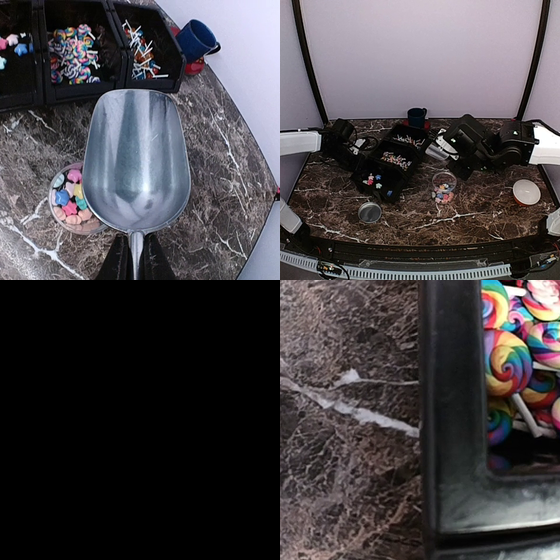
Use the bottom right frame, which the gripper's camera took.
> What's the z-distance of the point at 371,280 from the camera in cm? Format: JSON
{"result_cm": 15.0}
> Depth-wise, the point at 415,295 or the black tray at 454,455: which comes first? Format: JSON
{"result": "black tray at 454,455"}
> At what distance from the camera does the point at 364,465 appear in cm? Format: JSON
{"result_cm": 14.6}
